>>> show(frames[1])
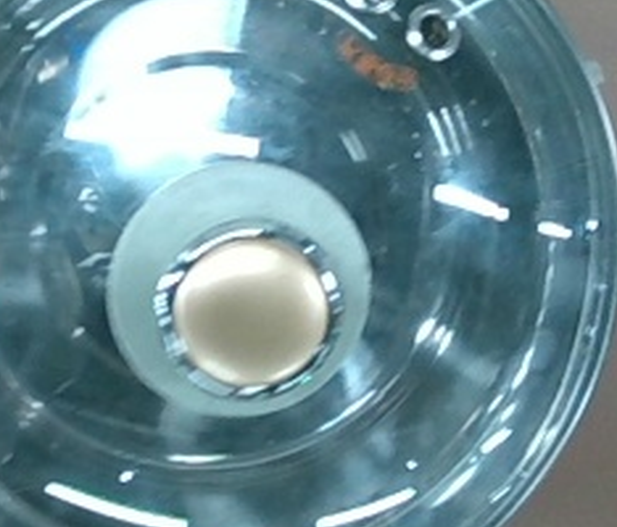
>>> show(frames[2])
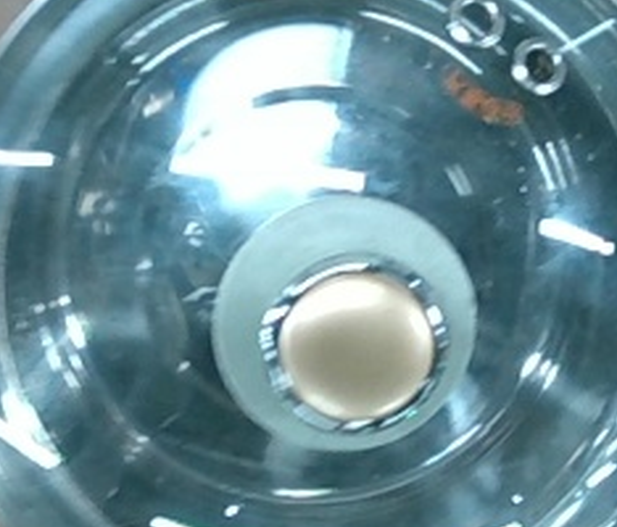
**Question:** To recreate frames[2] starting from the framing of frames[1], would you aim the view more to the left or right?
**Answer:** Left.

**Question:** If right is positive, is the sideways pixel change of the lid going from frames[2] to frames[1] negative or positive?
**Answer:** Negative.

